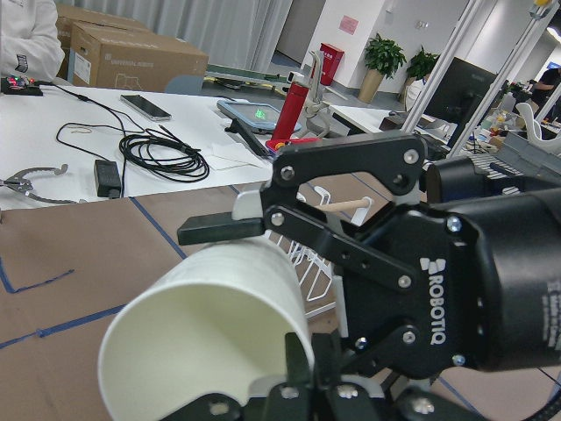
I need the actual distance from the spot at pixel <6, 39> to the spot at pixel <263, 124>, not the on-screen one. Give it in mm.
848

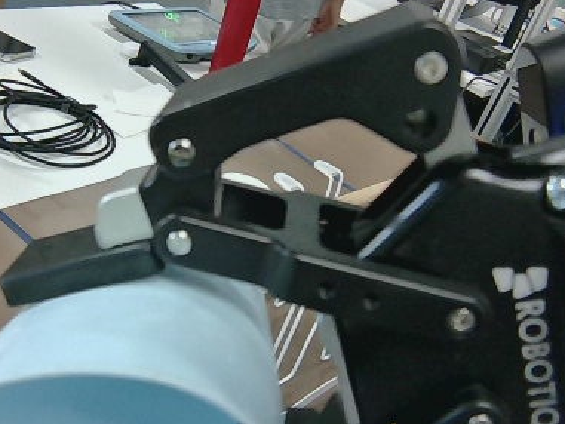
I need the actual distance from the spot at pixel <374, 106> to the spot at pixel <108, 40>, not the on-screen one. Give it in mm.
1355

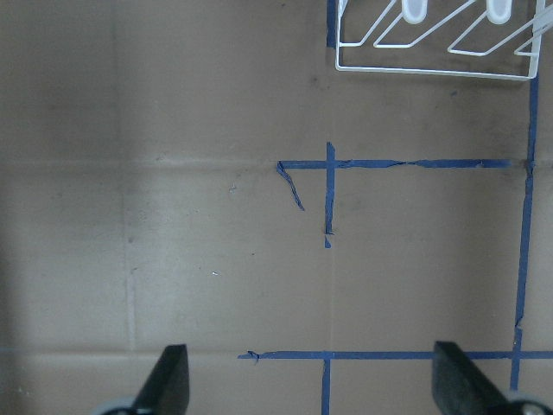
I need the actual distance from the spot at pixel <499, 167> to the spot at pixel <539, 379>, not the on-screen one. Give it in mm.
275

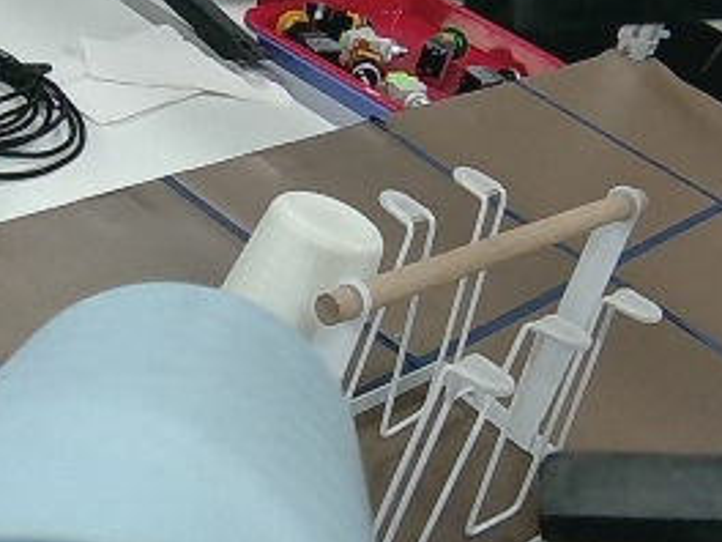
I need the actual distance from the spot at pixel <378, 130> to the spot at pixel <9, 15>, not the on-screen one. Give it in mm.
402

